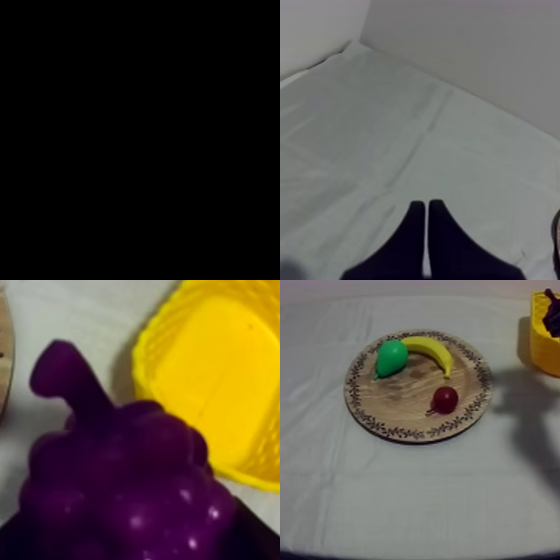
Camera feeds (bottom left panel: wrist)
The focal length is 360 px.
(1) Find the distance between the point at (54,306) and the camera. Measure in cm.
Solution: ~32.5 cm
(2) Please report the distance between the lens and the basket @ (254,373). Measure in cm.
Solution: ~34.8 cm
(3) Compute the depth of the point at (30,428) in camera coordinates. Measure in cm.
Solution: ~30.5 cm
